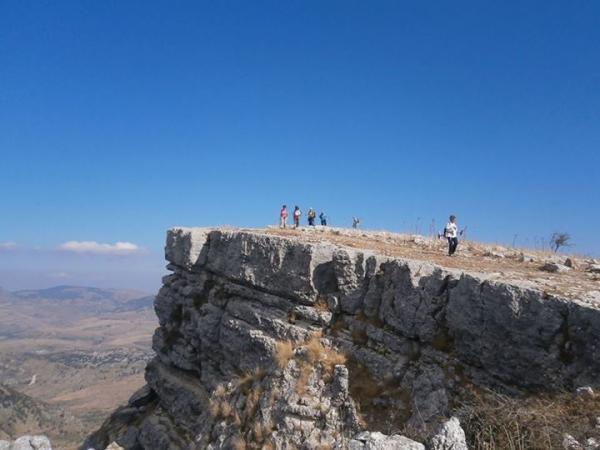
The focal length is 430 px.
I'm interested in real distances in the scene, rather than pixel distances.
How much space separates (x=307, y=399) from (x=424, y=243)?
11184mm

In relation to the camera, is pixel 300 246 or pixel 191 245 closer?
pixel 300 246

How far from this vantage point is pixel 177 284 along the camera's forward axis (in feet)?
72.4

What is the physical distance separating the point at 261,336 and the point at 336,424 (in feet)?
14.8

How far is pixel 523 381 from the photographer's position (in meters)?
9.82

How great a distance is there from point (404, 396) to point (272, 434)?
13.1ft

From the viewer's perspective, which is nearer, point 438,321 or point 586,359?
point 586,359

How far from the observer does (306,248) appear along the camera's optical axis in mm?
15266

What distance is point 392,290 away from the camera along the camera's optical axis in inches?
516

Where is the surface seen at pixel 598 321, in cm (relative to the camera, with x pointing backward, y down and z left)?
(-877, 196, -607)

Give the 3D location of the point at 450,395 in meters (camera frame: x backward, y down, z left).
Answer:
(-10.72, 4.24, -3.74)

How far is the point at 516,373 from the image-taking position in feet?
32.7

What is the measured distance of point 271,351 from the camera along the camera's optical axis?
584 inches

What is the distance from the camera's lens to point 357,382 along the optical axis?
41.1ft

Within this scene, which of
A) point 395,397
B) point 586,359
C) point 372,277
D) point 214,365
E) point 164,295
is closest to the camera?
point 586,359

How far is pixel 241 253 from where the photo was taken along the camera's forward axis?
701 inches

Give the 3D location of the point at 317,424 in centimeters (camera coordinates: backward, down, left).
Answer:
(-1220, 564, -50)

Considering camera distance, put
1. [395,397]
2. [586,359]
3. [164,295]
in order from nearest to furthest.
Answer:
[586,359] < [395,397] < [164,295]

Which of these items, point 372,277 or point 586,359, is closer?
point 586,359

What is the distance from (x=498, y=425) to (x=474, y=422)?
538 millimetres

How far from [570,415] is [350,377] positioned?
19.5ft

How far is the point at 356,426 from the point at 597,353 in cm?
609

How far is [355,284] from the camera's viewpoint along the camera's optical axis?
14.2 meters
